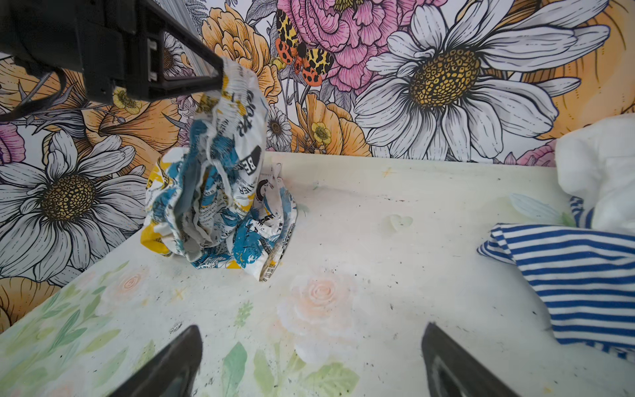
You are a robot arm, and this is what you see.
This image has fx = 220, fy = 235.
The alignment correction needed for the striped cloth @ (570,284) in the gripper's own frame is 21.5 centimeters right and 4.6 centimeters down.
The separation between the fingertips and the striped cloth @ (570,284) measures 23.2 centimeters.
